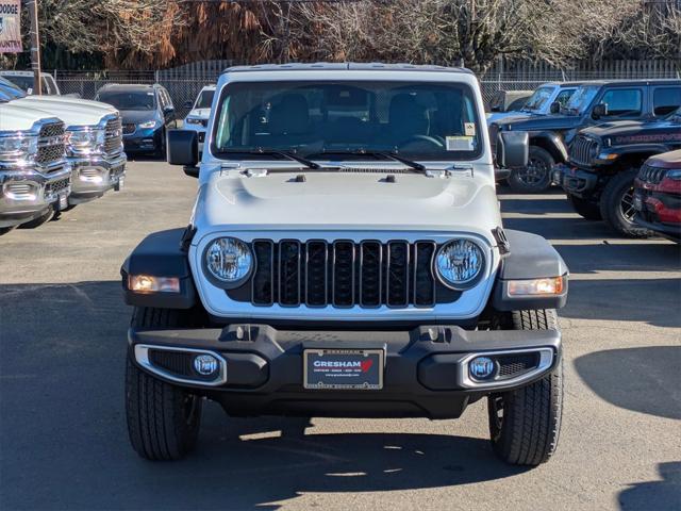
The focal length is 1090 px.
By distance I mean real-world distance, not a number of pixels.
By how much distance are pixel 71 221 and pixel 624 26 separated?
24560 mm

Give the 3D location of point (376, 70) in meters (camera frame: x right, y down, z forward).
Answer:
(0.22, -1.15, 6.76)

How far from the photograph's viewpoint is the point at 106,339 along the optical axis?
8.14 metres

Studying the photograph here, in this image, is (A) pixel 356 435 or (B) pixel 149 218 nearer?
(A) pixel 356 435

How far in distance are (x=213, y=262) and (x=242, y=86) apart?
1.87 meters

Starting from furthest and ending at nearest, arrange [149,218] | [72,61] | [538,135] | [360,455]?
[72,61] → [538,135] → [149,218] → [360,455]

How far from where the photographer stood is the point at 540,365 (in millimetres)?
4953

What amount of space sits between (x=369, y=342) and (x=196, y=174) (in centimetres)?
300

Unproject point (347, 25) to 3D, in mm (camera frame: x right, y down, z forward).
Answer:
(204, -6807, 32156)

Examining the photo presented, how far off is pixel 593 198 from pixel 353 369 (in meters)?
9.84

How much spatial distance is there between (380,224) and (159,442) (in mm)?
1536

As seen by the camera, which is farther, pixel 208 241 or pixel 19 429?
pixel 19 429

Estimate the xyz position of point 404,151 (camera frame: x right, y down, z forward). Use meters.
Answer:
(0.38, -0.62, 6.47)

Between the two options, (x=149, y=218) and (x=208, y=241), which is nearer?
(x=208, y=241)

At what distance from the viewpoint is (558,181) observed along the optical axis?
1473 centimetres

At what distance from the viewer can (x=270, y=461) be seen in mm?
5648

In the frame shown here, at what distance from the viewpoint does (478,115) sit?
6582mm

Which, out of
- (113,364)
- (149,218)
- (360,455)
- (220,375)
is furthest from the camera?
(149,218)

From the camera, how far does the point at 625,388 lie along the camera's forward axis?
7.02 m

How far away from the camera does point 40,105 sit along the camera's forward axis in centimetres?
1422

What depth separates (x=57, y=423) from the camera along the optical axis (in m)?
6.22

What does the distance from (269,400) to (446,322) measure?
91 centimetres

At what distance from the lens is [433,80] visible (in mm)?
6648
